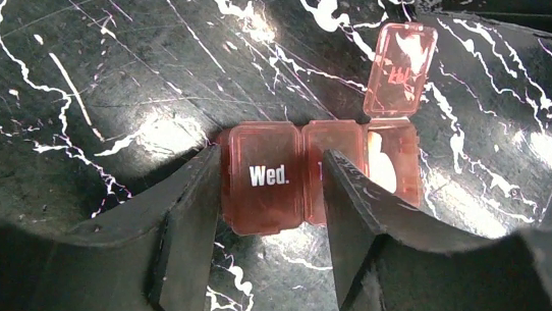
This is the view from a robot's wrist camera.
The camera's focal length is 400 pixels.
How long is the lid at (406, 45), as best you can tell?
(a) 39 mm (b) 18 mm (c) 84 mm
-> a
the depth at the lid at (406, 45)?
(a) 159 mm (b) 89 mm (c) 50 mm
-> a
